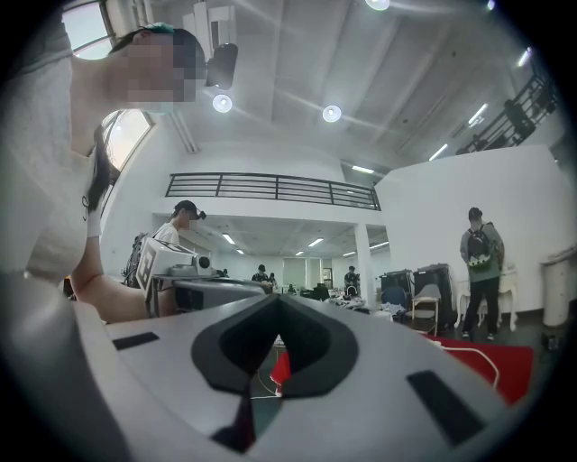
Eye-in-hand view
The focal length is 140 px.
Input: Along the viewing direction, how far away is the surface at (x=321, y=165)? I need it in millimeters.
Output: 3582 millimeters
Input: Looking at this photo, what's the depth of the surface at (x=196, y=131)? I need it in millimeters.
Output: 3059 millimeters
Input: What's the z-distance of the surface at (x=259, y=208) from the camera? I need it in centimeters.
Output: 291.8 centimeters
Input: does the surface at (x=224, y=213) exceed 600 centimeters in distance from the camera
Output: no
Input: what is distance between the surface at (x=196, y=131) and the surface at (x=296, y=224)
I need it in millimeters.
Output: 4010 millimeters
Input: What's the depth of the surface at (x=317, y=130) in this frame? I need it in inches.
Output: 139.1 inches
